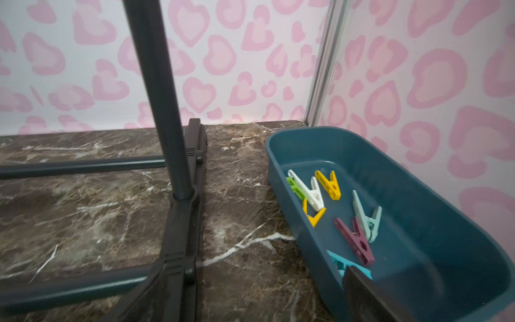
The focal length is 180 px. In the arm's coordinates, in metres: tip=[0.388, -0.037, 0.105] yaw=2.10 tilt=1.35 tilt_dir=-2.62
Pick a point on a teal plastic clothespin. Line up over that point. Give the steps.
Teal plastic clothespin: pixel (369, 223)
Where the gripper would land: (252, 317)
Offset right in the picture ≈ 0.148 m
Offset up in the picture ≈ 0.090 m
Picture right, in the arm's axes = (cos(yaw), sin(yaw)) = (cos(2.10), sin(2.10)) = (-0.505, 0.863)
Picture up, in the arm's axes = (-sin(yaw), cos(yaw)) = (-0.863, -0.505)
Move = offset right · picture right + offset up · picture up = 0.148 · (-0.505, 0.863) + 0.090 · (-0.863, -0.505) = (-0.152, 0.082) m
Target = tip + move = (0.388, -0.037) + (-0.152, 0.082) = (0.236, 0.045) m
Distance to move = √((-0.152)² + 0.082²) = 0.173 m
Already lined up (within 0.02 m)? 0.173 ≥ 0.02, so no
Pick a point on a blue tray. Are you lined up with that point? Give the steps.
Blue tray: pixel (442, 269)
Where the gripper would land: (252, 317)
Offset right in the picture ≈ 0.200 m
Offset up in the picture ≈ 0.038 m
Picture right, in the arm's axes = (cos(yaw), sin(yaw)) = (cos(2.10), sin(2.10)) = (-0.505, 0.863)
Picture up, in the arm's axes = (-sin(yaw), cos(yaw)) = (-0.863, -0.505)
Move = offset right · picture right + offset up · picture up = 0.200 · (-0.505, 0.863) + 0.038 · (-0.863, -0.505) = (-0.134, 0.153) m
Target = tip + move = (0.388, -0.037) + (-0.134, 0.153) = (0.254, 0.116) m
Distance to move = √((-0.134)² + 0.153²) = 0.203 m
Lined up (within 0.02 m)? 0.203 ≥ 0.02, so no
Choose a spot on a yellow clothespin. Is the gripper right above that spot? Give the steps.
Yellow clothespin: pixel (331, 187)
Where the gripper would land: (252, 317)
Offset right in the picture ≈ 0.117 m
Offset up in the picture ≈ 0.147 m
Picture right, in the arm's axes = (cos(yaw), sin(yaw)) = (cos(2.10), sin(2.10)) = (-0.505, 0.863)
Picture up, in the arm's axes = (-sin(yaw), cos(yaw)) = (-0.863, -0.505)
Move = offset right · picture right + offset up · picture up = 0.117 · (-0.505, 0.863) + 0.147 · (-0.863, -0.505) = (-0.186, 0.027) m
Target = tip + move = (0.388, -0.037) + (-0.186, 0.027) = (0.202, -0.010) m
Distance to move = √((-0.186)² + 0.027²) = 0.188 m
Lined up (within 0.02 m)? 0.188 ≥ 0.02, so no
